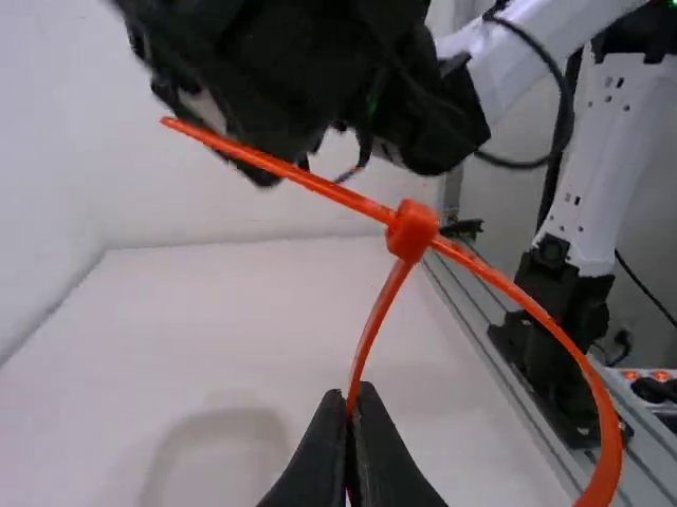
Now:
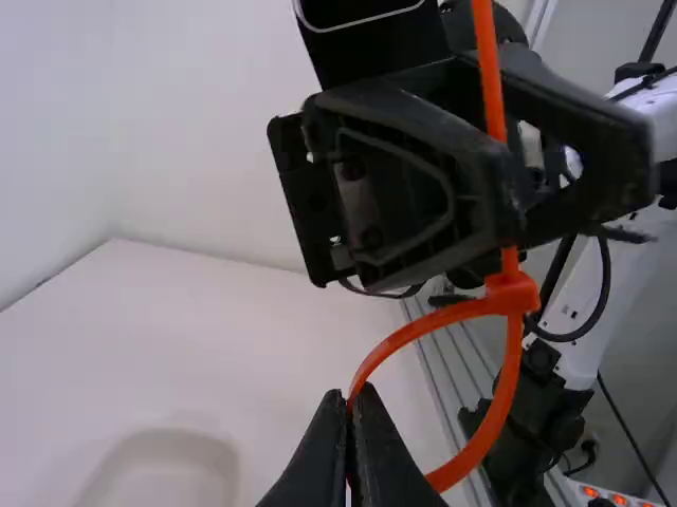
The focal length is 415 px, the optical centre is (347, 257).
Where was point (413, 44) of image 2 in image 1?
moved
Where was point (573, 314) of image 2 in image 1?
[577, 200]
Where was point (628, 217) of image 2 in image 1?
[616, 84]
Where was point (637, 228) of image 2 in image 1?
[626, 94]
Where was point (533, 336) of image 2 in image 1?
[542, 232]
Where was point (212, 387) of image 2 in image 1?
[242, 365]
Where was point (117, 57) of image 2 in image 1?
[56, 64]
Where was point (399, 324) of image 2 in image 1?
hidden
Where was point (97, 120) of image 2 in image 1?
[57, 136]
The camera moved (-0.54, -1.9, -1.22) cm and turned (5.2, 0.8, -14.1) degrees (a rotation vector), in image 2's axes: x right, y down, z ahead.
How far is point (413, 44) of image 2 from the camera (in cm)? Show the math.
Same point in image 1: it moved, so can't triangulate
Estimated depth ~ 14.1 cm
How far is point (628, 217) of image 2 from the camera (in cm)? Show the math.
Same point in image 1: (616, 84)
Lens distortion: small
Corrected for the turn = (616, 84) rotated by (-5.2, -0.8, 14.1) degrees = (629, 194)
Shift in y = 194 - 217 = -23 px
Pixels from centre = 194 - 257 = -63 px
Depth = (focal length * move down - pixels from centre * move ahead) / shift = (415 * (-1.9) - (-63) * (-1.22)) / (-23) = (-788.5 - 76.86) / (-23) = -865.36 / (-23) = 37.6 cm
